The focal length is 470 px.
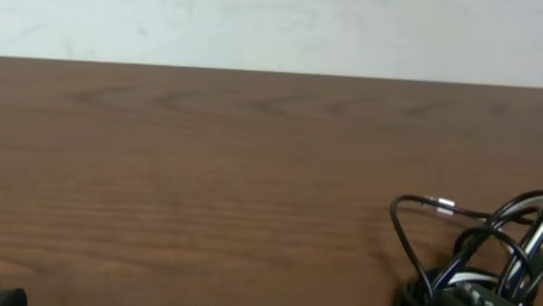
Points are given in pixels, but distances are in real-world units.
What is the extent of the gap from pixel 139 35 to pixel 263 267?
36.4 cm

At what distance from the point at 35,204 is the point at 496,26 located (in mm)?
646

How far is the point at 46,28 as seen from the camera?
540mm

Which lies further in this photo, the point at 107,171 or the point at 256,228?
the point at 107,171

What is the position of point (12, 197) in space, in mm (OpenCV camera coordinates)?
(-201, 34, 347)

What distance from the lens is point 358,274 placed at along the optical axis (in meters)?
0.350

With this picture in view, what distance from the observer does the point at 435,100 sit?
65.6 centimetres

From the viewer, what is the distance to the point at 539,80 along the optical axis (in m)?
0.766

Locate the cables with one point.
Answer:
(484,250)

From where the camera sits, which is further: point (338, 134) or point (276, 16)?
point (276, 16)

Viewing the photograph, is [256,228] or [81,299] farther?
[256,228]

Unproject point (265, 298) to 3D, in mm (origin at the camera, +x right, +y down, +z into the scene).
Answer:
(-5, 96, 314)

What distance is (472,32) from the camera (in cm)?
68.8

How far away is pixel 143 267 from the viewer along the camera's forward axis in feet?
1.034

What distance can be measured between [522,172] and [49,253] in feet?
1.552

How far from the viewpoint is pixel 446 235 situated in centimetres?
40.8

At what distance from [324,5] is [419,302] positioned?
0.416 metres

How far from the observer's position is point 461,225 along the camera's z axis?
1.388ft
